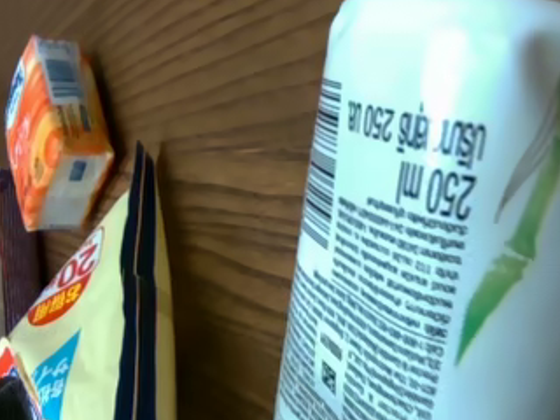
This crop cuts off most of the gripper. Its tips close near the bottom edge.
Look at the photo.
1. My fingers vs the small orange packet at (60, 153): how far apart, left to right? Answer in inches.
left 3.8 inches
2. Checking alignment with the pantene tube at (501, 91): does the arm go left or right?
right
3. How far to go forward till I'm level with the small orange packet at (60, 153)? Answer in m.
0.137 meters
